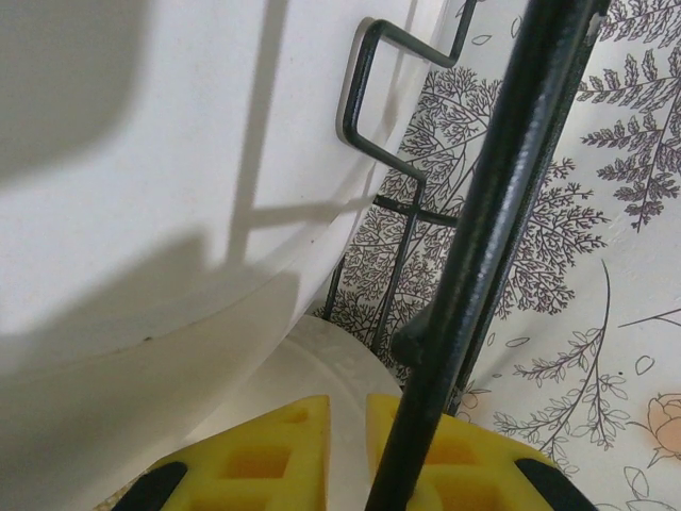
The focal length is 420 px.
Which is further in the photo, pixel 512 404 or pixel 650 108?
pixel 512 404

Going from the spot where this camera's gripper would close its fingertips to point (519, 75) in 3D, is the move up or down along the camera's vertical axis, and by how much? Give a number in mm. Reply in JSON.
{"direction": "up", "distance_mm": 53}

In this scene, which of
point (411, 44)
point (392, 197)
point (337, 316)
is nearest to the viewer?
point (411, 44)

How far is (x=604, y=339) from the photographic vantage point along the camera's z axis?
0.454ft

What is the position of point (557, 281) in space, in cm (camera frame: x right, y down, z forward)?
(7.5, 0.9, 14.5)

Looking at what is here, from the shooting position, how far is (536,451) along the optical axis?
6.5 centimetres

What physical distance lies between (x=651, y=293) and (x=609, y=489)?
7.1cm

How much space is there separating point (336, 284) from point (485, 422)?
8.9cm

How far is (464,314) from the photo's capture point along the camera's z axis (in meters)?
0.047

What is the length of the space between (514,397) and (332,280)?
0.094 metres

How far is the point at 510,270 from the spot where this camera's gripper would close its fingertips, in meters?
0.090

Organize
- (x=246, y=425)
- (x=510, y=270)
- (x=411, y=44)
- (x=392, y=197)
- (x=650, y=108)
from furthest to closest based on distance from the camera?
(x=392, y=197), (x=510, y=270), (x=650, y=108), (x=411, y=44), (x=246, y=425)

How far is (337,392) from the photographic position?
147mm

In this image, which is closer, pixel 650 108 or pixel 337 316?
pixel 650 108

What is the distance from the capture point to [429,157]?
16.8cm

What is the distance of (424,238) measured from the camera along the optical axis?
0.570ft

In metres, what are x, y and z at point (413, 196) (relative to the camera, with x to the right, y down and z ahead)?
(0.029, -0.024, 0.173)

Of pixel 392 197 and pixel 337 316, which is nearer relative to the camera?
pixel 392 197

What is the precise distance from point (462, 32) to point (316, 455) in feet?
0.462

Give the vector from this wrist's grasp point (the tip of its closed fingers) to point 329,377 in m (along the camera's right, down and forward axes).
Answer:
(-0.006, 0.008, 0.056)

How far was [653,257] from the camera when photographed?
0.419 feet

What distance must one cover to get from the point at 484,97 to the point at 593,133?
0.129ft

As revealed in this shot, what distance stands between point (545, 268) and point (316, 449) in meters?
0.114

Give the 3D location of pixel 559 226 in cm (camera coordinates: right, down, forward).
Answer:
(7.4, -1.0, 14.3)

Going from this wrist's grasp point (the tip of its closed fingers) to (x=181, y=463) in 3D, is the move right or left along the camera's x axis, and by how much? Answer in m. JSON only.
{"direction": "left", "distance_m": 0.026}

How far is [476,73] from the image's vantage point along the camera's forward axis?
0.153 meters

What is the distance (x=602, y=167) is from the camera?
0.133m
